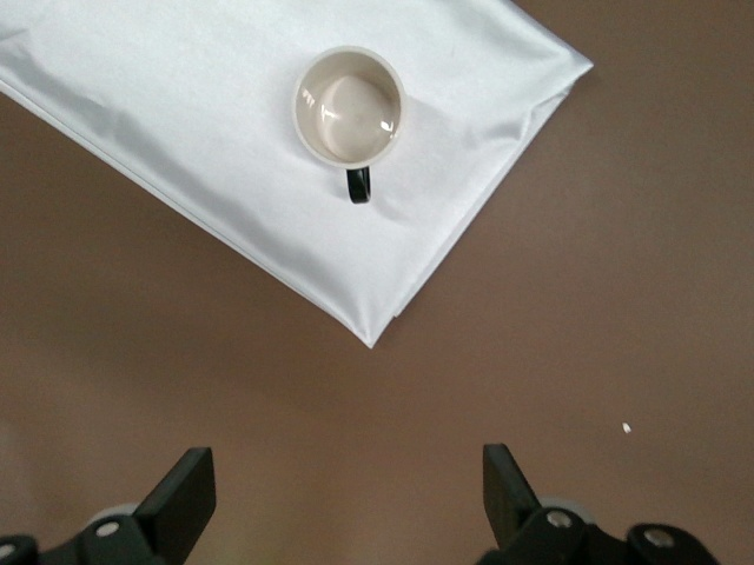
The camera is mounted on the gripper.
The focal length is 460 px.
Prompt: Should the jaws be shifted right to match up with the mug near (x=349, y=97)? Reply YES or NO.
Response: NO

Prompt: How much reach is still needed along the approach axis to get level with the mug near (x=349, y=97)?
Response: About 310 mm.

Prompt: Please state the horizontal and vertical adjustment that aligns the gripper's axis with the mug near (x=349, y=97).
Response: Left 16 mm; up 210 mm.

